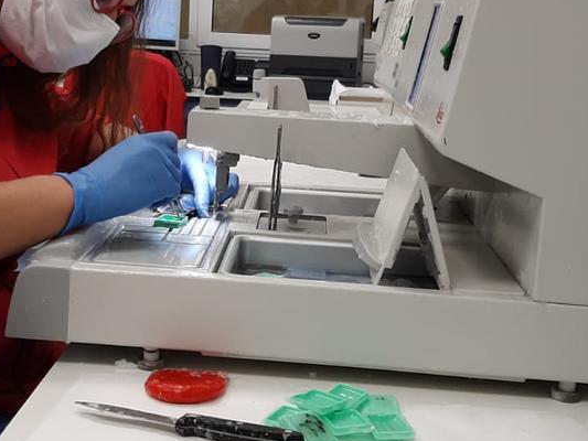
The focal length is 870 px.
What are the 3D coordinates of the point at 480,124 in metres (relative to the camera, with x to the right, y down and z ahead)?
(0.19, -0.10, 0.90)

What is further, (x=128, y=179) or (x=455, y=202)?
(x=455, y=202)

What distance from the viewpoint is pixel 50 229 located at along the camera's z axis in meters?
0.97

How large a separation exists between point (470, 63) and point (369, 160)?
10.2 inches

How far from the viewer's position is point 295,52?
137 inches

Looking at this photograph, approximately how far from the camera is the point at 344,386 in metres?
0.92

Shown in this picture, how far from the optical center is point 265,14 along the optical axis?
460 centimetres

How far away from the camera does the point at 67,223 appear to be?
39.2 inches

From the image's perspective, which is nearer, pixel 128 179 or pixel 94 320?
pixel 94 320

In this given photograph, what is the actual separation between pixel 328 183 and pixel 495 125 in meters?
0.82

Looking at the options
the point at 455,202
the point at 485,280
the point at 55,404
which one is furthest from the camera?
the point at 455,202

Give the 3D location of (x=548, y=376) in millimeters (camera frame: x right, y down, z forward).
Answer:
(264, 163, 930)

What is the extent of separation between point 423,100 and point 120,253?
1.33 feet

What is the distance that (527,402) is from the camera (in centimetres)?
94

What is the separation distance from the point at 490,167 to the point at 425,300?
0.15m

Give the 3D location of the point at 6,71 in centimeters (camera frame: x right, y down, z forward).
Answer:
(-41, -21, 121)

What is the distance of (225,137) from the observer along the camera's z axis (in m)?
1.11

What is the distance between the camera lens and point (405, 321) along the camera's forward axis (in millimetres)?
912

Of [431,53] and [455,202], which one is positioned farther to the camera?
[455,202]

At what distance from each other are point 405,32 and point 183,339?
0.69 m

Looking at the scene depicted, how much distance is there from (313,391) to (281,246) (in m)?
0.27

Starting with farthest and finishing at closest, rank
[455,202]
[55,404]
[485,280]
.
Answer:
[455,202], [485,280], [55,404]

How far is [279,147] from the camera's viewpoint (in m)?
1.10
